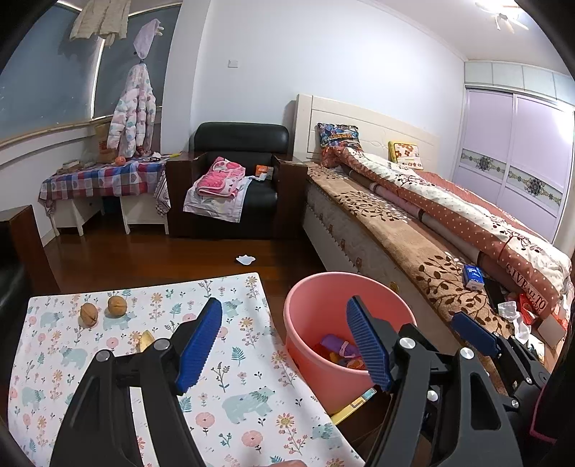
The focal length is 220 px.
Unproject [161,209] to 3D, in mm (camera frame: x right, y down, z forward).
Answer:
(-820, -231, 1295)

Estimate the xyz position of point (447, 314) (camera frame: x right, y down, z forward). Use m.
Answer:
(0.374, 0.164, 0.394)

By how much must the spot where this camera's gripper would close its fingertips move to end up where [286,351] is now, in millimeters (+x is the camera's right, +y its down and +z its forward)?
(2, 116, 155)

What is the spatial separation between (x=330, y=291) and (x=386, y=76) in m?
2.435

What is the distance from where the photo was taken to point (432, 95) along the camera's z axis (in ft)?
5.783

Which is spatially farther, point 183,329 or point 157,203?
point 157,203

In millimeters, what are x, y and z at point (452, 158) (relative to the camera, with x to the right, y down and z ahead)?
(2251, -1154, 2197)

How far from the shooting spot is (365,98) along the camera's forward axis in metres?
1.768

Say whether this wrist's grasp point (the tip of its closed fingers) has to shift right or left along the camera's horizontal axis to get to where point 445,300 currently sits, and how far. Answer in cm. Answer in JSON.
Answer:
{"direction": "right", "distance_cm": 38.1}

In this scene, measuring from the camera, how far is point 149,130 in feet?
4.467

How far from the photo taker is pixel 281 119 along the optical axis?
1.808 m

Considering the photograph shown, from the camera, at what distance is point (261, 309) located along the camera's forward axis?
0.350 metres

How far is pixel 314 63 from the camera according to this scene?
1.563 metres

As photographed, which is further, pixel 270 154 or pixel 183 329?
pixel 270 154

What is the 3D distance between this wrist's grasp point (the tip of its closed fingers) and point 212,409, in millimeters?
197

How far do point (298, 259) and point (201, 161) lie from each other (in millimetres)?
960

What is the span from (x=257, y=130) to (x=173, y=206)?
94.2 centimetres

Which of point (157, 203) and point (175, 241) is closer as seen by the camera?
point (157, 203)

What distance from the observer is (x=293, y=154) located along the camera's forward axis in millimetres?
1835

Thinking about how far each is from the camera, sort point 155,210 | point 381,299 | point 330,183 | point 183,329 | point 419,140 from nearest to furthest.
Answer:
point 183,329, point 381,299, point 330,183, point 155,210, point 419,140

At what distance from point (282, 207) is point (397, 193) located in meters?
0.739

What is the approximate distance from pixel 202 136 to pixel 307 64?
3.930 ft

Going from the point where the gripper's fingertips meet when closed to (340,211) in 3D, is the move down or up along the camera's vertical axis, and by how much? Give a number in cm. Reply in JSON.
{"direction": "up", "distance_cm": 18.5}

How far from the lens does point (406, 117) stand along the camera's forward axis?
188.4 centimetres

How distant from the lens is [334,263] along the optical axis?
3.458 ft

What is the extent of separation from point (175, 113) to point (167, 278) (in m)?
1.422

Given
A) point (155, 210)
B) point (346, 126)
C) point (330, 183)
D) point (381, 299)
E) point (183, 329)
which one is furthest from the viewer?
point (346, 126)
